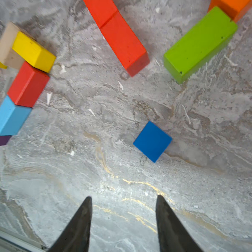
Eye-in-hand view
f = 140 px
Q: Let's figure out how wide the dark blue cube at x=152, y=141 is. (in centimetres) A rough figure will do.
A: 3 cm
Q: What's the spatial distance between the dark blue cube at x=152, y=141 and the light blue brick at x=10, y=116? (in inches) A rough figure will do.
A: 9 in
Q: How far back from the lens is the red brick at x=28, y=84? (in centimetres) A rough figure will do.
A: 21 cm
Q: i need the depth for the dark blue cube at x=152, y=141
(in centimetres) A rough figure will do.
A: 15 cm
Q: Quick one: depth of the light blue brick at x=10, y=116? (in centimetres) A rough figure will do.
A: 22 cm
